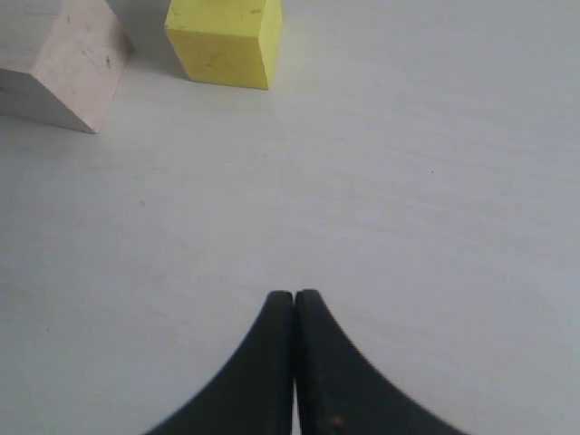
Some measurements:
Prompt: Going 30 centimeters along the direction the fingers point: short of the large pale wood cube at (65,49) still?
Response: no

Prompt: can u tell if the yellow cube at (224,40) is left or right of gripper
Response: left

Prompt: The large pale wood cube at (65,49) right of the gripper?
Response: no

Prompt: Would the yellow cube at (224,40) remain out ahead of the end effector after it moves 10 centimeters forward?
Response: yes

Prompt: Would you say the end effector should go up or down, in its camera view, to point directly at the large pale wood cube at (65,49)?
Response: up

